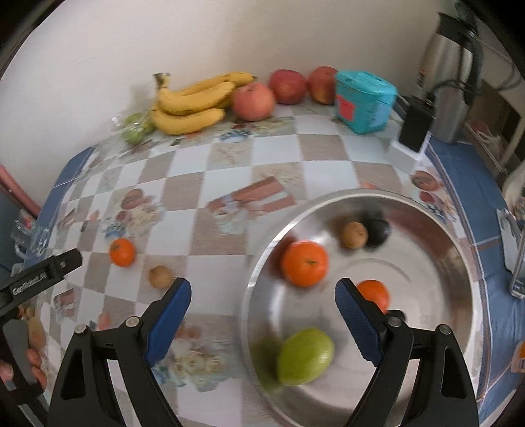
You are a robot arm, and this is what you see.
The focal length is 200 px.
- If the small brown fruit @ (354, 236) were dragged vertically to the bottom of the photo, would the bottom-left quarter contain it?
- no
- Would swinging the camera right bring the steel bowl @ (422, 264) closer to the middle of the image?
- yes
